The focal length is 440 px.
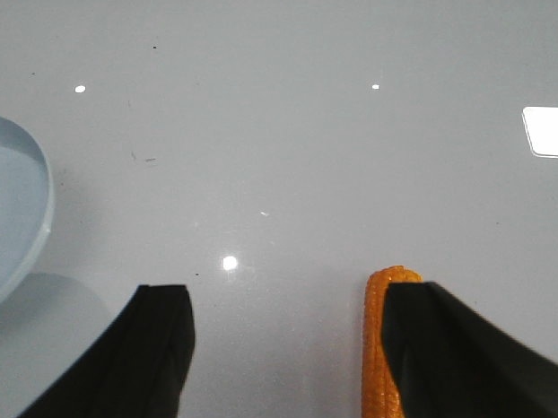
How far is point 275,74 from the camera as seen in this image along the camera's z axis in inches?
21.85

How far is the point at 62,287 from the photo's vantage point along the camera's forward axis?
1.265 ft

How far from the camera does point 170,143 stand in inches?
19.29

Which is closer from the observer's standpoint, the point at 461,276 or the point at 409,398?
the point at 409,398

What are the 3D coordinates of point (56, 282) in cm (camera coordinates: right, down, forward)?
(-19.3, 6.4, 38.9)

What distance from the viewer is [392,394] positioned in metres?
0.278

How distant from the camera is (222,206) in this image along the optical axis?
0.430 m

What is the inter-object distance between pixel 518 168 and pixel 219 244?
0.299 m

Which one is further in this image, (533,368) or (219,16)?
(219,16)

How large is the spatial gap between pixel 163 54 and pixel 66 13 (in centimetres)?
21.5

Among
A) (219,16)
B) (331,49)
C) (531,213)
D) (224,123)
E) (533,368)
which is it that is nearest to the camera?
(533,368)

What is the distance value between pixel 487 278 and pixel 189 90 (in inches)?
15.40

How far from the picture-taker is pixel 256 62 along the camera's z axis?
573 millimetres

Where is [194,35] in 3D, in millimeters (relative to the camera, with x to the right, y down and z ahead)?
(-120, -246, 622)

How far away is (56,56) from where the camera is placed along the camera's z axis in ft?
2.003

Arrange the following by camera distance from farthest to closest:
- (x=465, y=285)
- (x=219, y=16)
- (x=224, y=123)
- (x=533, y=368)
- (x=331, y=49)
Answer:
(x=219, y=16)
(x=331, y=49)
(x=224, y=123)
(x=465, y=285)
(x=533, y=368)

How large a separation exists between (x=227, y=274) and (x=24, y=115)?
348 millimetres

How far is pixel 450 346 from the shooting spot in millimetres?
90

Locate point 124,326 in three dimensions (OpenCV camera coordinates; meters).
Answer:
(-0.033, 0.025, 0.095)

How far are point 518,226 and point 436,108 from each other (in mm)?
167

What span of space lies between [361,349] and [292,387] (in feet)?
0.195

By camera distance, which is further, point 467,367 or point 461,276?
point 461,276

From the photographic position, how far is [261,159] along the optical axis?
18.34 inches
